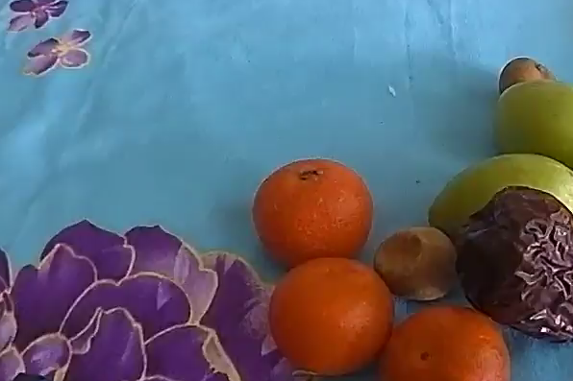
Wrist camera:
Q: What's the 3D distance the orange at pixel <332, 307> to the wrinkled dark date at pixel <524, 259>?
A: 52 mm
Q: I'd like to know the width of the orange at pixel <332, 307>.
A: 34 mm
